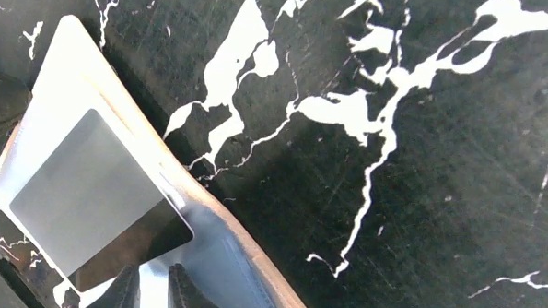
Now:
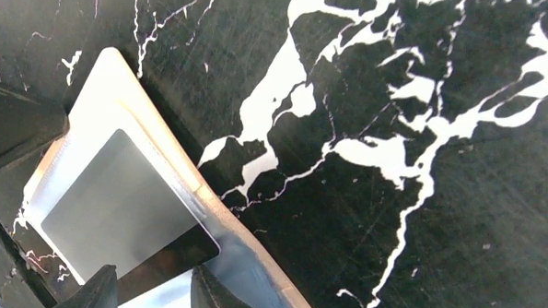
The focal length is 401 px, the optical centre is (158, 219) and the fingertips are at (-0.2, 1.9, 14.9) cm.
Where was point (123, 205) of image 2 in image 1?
[93, 184]
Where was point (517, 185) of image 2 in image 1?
[475, 133]
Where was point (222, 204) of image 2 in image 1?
[189, 174]
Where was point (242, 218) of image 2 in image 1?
[210, 187]
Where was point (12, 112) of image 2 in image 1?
out of view
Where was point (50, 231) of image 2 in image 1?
[19, 215]
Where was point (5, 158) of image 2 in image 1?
out of view
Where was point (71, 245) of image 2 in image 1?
[42, 228]
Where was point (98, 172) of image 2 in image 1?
[67, 153]
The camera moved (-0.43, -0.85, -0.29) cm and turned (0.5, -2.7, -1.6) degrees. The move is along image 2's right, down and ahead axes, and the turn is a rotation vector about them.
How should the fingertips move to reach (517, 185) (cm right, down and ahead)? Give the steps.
Same point in image 1: (475, 133)
Lens distortion: small
Without the rotation = (475, 133) rotated by (-0.5, 2.7, 1.6) degrees = (509, 143)
Shift in y = 143 − 185 = -42 px
Pixels from centre = 143 − 219 = -76 px
Depth = (focal length × move down − pixels from centre × move ahead) / shift = (401 × (-0.85) − (-76) × (-0.29)) / (-42) = (-340.85 − 22.04) / (-42) = -362.89 / (-42) = 8.6 cm
Right of the camera ≈ 7.9 cm
Down from the camera ≈ -0.7 cm
From the fingertips = (right, down, depth) − fingertips = (7.9, -0.7, 8.6) − (-0.2, 1.9, 14.9) = (8.1, -2.6, -6.3) cm
Would closing now pinch that exact spot? no
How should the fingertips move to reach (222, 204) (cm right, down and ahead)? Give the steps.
Same point in image 1: (189, 174)
Lens distortion: small
Without the rotation = (189, 174) rotated by (-0.5, 2.7, 1.6) degrees = (209, 178)
Shift in y = 178 − 204 = -26 px
Pixels from centre = 178 − 219 = -41 px
Depth = (focal length × move down − pixels from centre × move ahead) / shift = (401 × (-0.85) − (-41) × (-0.29)) / (-26) = (-340.85 − 11.89) / (-26) = -352.74 / (-26) = 13.6 cm
Right of the camera = (x − centre x) × depth / focal length = (222 − 158) × 13.6 / 401 = 2.2 cm
Down from the camera = (y − centre y) × depth / focal length = (204 − 219) × 13.6 / 401 = -0.5 cm
From the fingertips = (right, down, depth) − fingertips = (2.2, -0.5, 13.6) − (-0.2, 1.9, 14.9) = (2.4, -2.4, -1.3) cm
Would closing now pinch that exact spot? no
